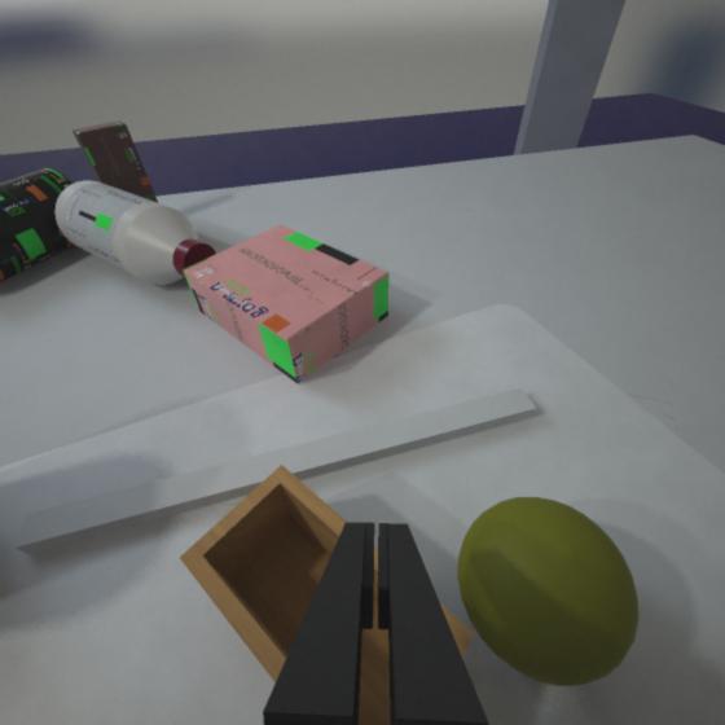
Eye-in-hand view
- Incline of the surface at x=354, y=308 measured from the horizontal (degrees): 90
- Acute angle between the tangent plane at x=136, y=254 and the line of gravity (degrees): 15
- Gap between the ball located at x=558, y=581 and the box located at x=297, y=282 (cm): 13.2
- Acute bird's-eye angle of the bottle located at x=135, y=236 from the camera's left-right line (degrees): 35
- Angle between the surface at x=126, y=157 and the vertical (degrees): 0
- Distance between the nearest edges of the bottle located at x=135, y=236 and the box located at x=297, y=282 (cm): 0.8
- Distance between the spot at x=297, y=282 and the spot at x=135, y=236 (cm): 13.5
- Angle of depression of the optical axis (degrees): 45
